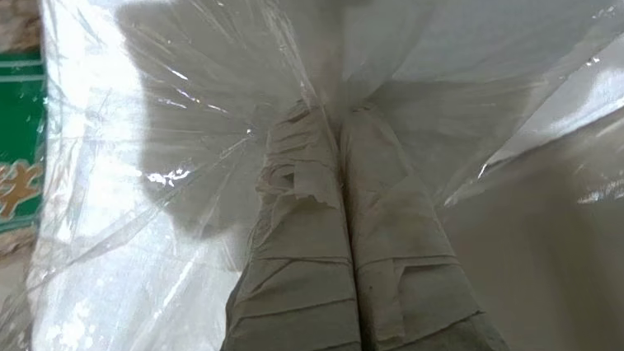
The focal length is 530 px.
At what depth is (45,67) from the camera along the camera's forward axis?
15.5cm

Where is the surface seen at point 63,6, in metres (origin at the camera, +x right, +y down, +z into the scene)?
(-0.068, -0.046, 0.140)

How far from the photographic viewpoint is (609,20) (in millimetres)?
142

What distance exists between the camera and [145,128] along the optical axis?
0.16 metres

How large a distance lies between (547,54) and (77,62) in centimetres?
13.4

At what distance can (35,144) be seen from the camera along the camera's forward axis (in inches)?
6.67

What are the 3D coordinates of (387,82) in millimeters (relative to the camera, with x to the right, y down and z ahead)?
(21, -26, 145)

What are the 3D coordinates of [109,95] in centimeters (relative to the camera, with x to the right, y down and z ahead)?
(-6.1, -2.4, 15.6)

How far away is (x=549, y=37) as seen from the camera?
0.14 metres

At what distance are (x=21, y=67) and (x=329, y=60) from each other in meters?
0.09

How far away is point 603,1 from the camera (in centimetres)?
13.9

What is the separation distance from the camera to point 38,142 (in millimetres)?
170

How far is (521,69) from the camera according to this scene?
5.84 inches

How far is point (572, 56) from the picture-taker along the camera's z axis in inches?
5.81
